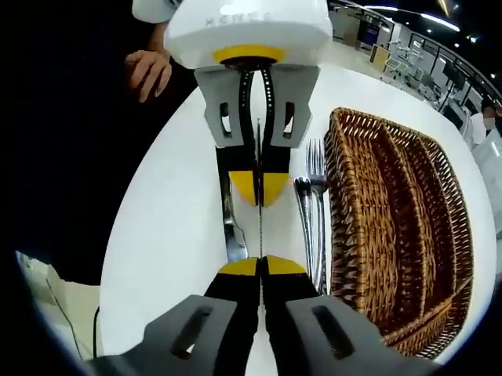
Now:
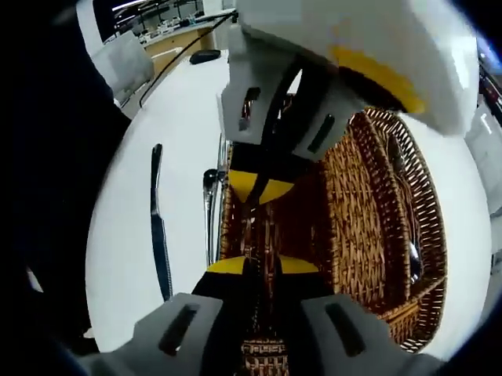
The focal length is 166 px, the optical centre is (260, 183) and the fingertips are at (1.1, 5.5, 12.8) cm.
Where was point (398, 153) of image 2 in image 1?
[435, 176]
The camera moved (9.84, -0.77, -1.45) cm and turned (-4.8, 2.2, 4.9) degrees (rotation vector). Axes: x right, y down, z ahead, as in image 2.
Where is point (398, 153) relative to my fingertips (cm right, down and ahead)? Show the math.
Same point in image 1: (435, 176)
Lens distortion: too large to triangulate
Estimated depth ≈ 18.3 cm
Right of the camera ≈ 20.7 cm
Down from the camera ≈ -4.4 cm
From the fingertips = (right, down, depth) - fingertips = (20.7, -4.4, 18.3) - (1.1, 5.5, 12.8) = (19.6, -9.9, 5.5) cm
Between the fingers? no
